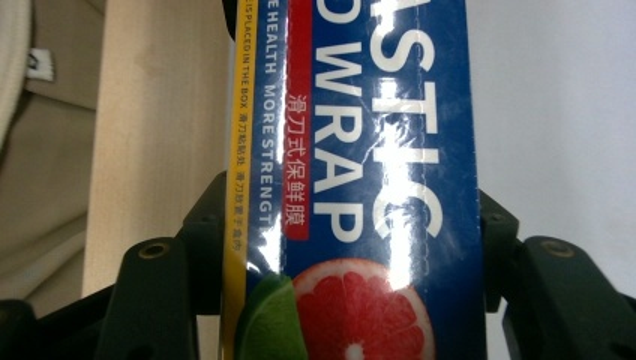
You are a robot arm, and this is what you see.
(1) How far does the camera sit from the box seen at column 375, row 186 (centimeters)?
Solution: 6.7 cm
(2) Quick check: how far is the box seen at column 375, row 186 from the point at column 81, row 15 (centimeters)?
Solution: 21.3 cm
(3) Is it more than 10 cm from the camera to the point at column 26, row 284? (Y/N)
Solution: Y
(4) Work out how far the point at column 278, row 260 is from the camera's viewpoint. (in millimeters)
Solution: 66 mm
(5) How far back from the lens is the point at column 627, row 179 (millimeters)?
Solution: 175 mm
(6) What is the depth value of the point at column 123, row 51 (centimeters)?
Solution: 18.4 cm
